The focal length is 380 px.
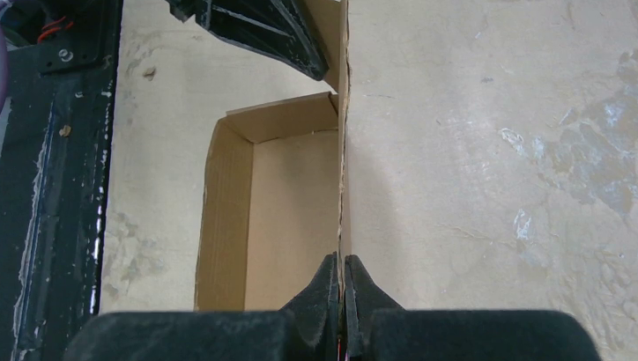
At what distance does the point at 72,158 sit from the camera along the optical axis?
0.39 m

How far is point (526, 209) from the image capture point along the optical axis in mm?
293

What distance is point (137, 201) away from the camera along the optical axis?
36.5 cm

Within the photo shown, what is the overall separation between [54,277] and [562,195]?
43.5 centimetres

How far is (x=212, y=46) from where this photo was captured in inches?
16.57

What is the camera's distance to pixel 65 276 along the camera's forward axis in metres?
0.34

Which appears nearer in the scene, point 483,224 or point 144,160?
point 483,224

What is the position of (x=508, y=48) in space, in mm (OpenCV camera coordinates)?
(181, -125, 351)

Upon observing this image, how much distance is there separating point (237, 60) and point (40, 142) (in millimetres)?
215

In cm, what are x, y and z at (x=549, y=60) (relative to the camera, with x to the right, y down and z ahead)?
(21.4, -11.2, 33.8)

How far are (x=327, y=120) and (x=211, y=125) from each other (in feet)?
0.40

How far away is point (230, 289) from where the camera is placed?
29.4 centimetres

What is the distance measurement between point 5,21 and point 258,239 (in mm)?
417

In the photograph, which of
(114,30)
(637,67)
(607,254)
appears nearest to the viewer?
(607,254)

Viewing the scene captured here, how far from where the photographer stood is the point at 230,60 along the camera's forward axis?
0.41m

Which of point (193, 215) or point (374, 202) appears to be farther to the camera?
point (193, 215)

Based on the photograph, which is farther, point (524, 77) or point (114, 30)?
point (114, 30)

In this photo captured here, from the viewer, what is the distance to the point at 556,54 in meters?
0.34

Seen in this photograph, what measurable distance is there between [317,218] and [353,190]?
0.04 metres

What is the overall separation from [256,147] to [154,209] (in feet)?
0.36

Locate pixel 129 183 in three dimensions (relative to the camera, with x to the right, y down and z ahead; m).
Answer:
(-0.177, 0.003, 0.374)

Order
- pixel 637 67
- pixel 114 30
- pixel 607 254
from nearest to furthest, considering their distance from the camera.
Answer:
pixel 607 254, pixel 637 67, pixel 114 30

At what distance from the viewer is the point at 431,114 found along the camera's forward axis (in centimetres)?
34.0
